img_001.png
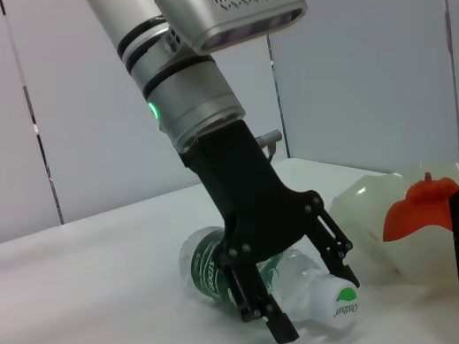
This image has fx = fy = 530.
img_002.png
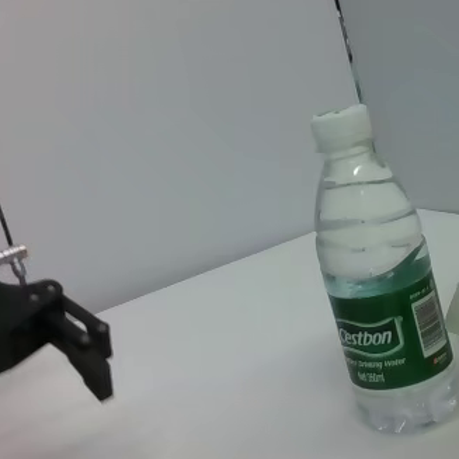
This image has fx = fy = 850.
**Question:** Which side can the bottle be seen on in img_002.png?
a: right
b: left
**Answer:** a

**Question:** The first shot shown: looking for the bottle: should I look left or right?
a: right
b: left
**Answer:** a

